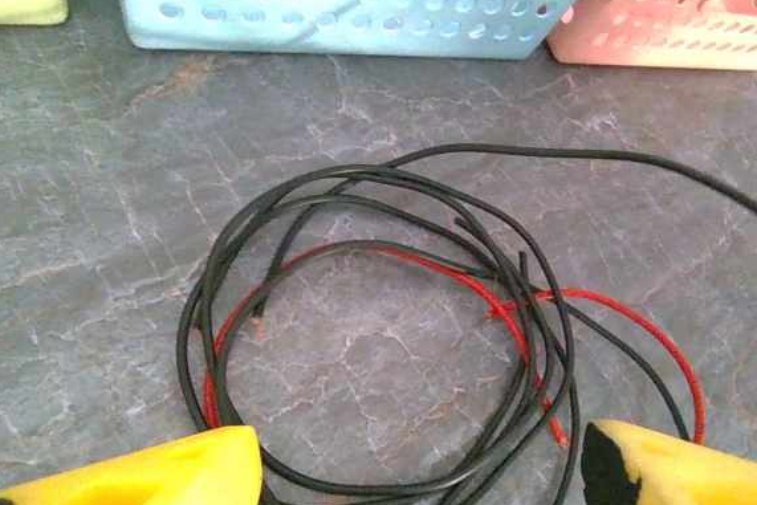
### To get the pink basket at (688, 3) to the horizontal middle of the wrist-camera image, which way does it need to be moved sideways? Answer in JSON.
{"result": "left"}

### gripper goes 9 cm forward, fingertips short of the pink basket at (688, 3)? Answer in JSON.
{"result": true}

